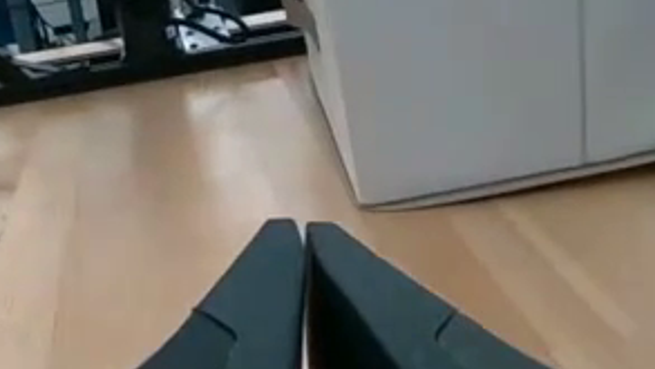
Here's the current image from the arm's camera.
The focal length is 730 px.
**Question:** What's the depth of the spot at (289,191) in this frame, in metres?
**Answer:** 0.512 m.

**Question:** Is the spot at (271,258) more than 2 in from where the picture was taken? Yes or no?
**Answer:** Yes

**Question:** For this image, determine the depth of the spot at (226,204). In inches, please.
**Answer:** Roughly 19.8 in.

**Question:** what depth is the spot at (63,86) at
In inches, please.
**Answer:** Roughly 29.5 in.

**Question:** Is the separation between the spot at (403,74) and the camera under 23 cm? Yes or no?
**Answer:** No

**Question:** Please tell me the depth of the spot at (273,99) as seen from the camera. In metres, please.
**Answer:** 0.670 m or so.

